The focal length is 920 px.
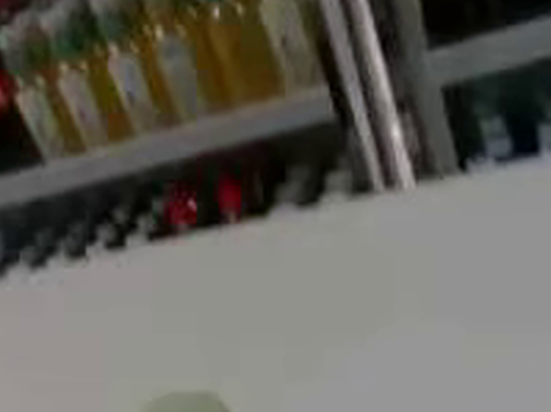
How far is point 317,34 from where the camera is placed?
1.08 m

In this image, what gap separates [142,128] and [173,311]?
2.242 ft

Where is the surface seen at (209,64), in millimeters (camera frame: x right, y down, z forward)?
(-89, -176, 1197)

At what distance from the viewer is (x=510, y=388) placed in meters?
0.42

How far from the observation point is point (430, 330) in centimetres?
47.6

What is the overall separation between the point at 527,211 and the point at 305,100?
0.62 meters

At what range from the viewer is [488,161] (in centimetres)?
117.7

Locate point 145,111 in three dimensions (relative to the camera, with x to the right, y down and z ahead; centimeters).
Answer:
(-17.5, -12.3, 122.8)

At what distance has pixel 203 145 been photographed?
3.994 feet

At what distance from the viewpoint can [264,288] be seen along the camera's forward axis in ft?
1.87

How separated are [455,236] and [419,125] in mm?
577

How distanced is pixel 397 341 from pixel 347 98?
611 mm

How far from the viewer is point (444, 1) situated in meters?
1.11

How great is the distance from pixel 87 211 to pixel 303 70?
511 mm

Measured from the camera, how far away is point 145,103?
122.3 cm

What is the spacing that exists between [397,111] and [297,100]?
0.15m

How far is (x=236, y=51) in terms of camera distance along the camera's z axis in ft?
3.88

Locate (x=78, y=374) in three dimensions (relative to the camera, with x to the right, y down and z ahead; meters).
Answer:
(-0.121, 0.104, 0.550)
